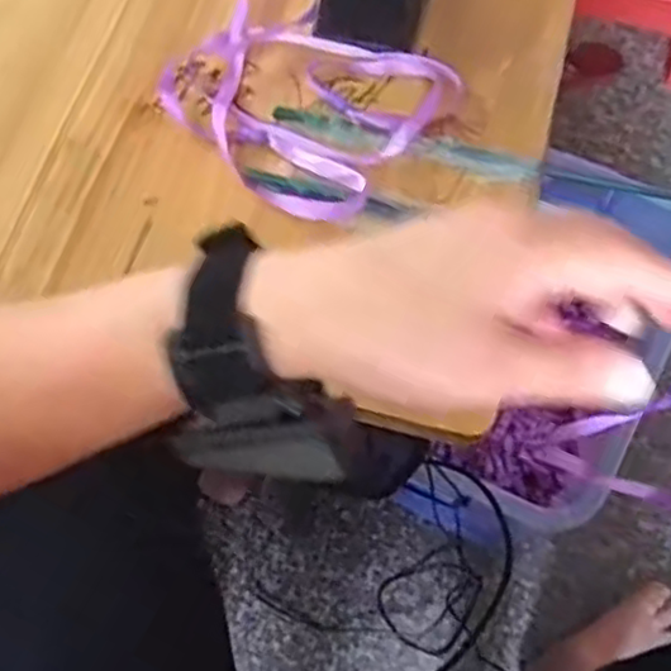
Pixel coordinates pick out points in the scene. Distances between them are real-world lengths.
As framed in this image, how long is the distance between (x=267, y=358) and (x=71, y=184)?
0.238m

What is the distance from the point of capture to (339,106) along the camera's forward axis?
18.22 inches

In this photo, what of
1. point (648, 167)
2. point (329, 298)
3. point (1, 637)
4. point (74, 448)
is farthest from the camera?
point (648, 167)

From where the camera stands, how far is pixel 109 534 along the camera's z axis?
635 millimetres

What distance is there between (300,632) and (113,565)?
18.00 inches

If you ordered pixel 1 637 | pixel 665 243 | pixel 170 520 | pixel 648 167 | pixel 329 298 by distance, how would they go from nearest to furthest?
pixel 329 298
pixel 1 637
pixel 170 520
pixel 665 243
pixel 648 167

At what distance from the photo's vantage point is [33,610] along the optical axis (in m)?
0.596

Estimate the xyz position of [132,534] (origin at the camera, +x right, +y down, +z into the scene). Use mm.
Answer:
(-169, 166, 645)

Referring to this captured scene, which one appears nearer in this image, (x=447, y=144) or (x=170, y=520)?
(x=447, y=144)

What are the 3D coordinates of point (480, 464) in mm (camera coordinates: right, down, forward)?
(169, 151, 936)

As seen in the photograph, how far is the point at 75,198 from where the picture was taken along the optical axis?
440 mm

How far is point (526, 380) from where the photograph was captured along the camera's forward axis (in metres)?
0.267

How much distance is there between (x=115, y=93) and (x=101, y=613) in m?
0.404

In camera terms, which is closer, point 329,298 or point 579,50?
point 329,298

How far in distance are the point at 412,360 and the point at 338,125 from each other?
23.8cm

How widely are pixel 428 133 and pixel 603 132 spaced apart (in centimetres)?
111.3

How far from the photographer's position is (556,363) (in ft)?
0.880

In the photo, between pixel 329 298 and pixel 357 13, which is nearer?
pixel 329 298

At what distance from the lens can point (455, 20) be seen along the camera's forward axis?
50.9 cm

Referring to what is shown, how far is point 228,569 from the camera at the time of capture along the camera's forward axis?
105.0 centimetres

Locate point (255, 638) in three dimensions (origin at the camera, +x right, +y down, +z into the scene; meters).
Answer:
(-0.105, 0.396, 1.018)

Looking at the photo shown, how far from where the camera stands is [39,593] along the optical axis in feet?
1.970

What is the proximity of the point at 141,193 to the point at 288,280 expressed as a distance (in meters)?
0.201
